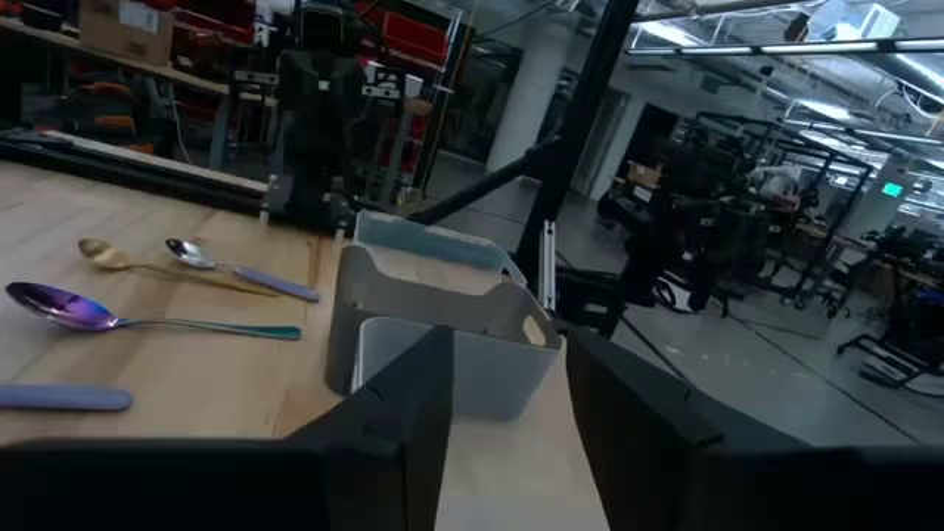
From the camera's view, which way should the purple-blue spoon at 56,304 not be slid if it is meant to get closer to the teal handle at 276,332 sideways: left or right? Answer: left
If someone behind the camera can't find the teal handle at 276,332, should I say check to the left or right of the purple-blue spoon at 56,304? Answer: right
